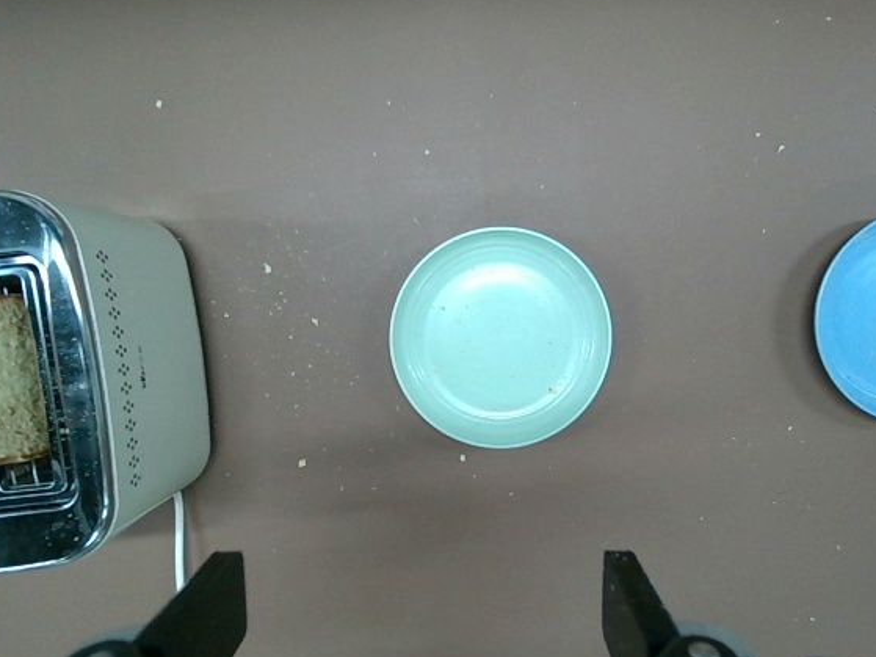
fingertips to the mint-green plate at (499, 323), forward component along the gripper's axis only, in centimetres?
Approx. 40.0 cm.
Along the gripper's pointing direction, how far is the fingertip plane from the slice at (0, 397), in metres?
That'd be 0.213 m.
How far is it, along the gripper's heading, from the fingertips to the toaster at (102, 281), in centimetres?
Close to 25.2 cm.
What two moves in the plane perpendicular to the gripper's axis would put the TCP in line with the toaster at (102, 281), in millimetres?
Shift 235 mm left and 76 mm up.
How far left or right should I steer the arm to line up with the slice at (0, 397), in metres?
About 0.280 m left.
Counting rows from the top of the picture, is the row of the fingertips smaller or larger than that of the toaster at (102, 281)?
The row number is larger for the fingertips.
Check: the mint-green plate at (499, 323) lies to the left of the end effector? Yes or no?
No
